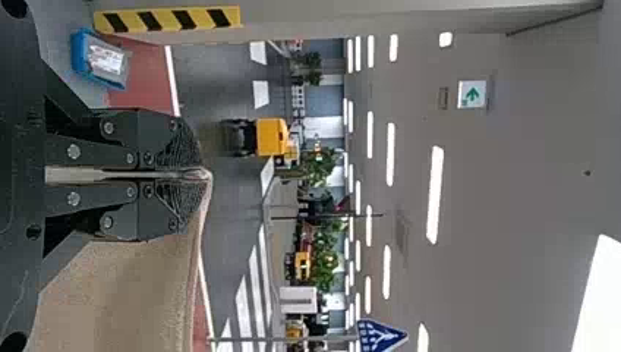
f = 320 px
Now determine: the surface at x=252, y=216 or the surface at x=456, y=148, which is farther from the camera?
surface at x=252, y=216
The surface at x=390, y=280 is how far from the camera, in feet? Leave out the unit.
22.3
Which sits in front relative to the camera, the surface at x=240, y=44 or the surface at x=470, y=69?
surface at x=470, y=69
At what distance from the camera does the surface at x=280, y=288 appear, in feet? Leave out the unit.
25.5
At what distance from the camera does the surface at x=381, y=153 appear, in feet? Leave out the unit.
23.6
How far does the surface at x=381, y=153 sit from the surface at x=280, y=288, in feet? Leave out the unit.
13.4
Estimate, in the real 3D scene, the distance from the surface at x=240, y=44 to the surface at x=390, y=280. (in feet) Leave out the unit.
18.1
